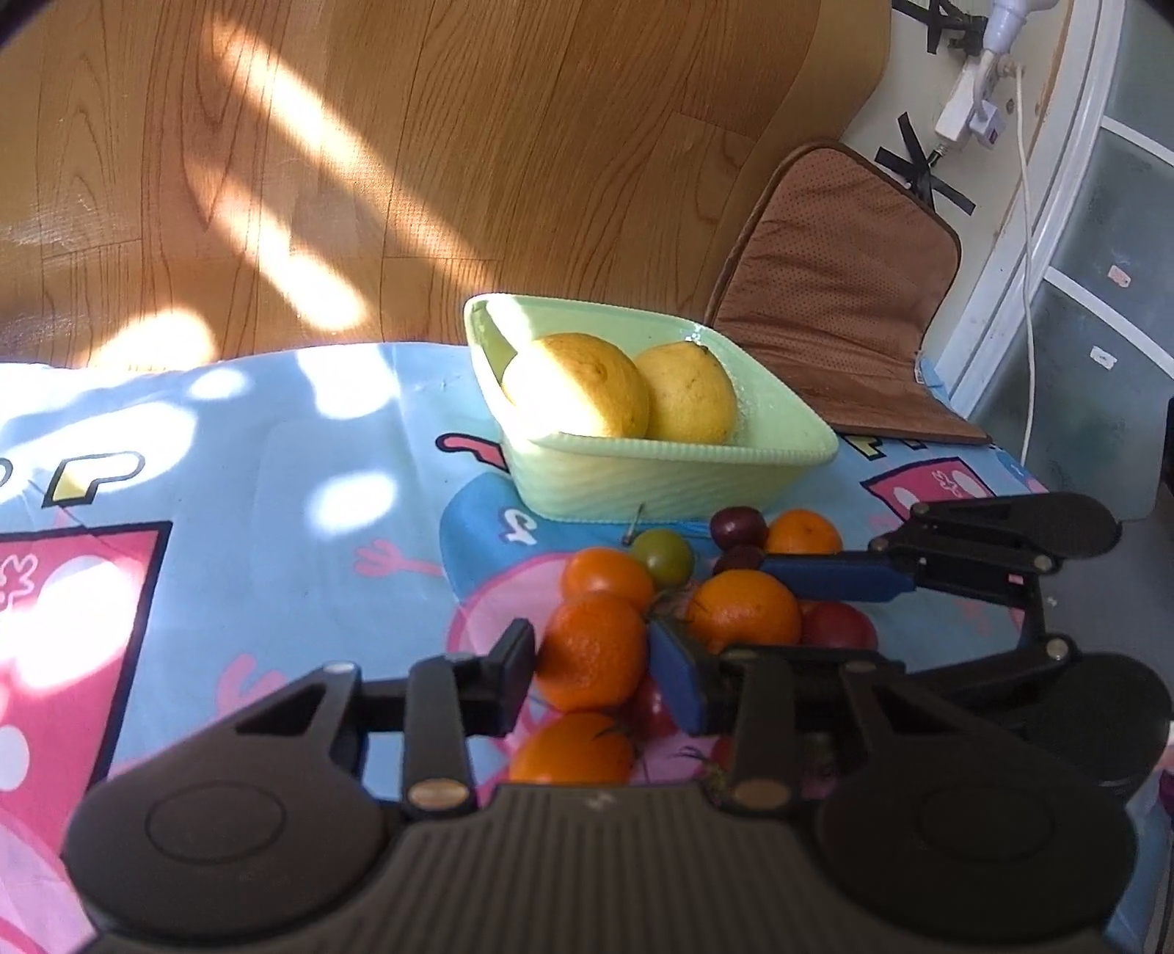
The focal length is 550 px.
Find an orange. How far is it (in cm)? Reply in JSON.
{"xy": [593, 654], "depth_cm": 15.0}
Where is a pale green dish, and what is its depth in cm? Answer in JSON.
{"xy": [564, 475], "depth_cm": 21.5}
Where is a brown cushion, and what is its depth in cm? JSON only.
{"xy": [837, 276], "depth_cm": 48.0}
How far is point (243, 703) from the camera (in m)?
0.134
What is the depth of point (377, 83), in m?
0.238
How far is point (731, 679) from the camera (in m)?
0.113
